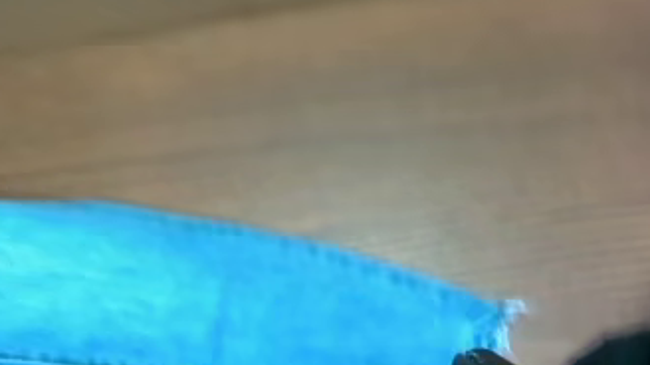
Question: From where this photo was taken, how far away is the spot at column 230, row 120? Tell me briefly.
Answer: 64.9 cm or so.

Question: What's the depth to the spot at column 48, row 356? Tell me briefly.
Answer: Roughly 55.3 cm.

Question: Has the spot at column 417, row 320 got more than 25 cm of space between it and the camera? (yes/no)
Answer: yes

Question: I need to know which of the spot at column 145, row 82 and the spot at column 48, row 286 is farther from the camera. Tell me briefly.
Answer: My answer is the spot at column 145, row 82.

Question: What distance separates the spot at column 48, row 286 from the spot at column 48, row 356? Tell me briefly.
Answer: I'd say 6.4 cm.

